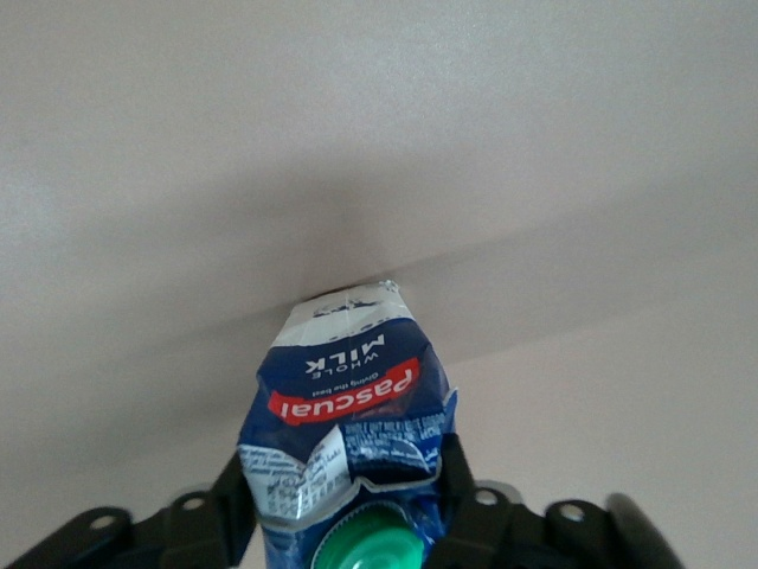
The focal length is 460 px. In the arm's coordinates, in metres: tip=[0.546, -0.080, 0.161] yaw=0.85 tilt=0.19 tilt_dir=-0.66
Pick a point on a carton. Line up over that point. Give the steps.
Carton: pixel (351, 409)
Spot straight below the gripper: (351, 453)
Gap right in the picture ≈ 0.001 m
Gap up in the picture ≈ 0.021 m
Picture right, in the arm's axes = (cos(yaw), sin(yaw)) = (cos(0.85), sin(0.85)) = (0.660, 0.751)
Picture up, in the arm's axes = (-sin(yaw), cos(yaw)) = (-0.751, 0.660)
Move = gap right * picture right + gap up * picture up = 0.001 * (0.660, 0.751) + 0.021 * (-0.751, 0.660) = (-0.015, 0.015) m
Target = tip + move = (0.546, -0.080) + (-0.015, 0.015) = (0.531, -0.065) m
Distance to move = sqrt((-0.015)^2 + 0.015^2) = 0.021 m
Lined up before the move (within 0.02 m)? 0.021 >= 0.02, so no
